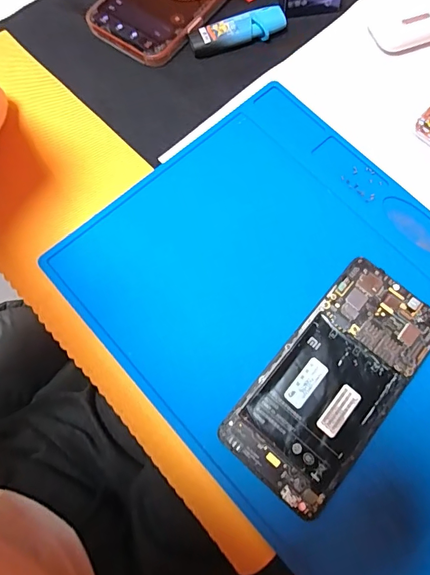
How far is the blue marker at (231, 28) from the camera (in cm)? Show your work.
Opposite edges: (189, 43), (286, 18)
True size across the view ≈ 8.5 cm
Apparent size = √((286 - 189)² + (43 - 18)²) = 100 px
Focal length ≈ 410 px
Distance = focal length × true size / apparent size = 410 × 8.5 / 100 = 34.9 cm
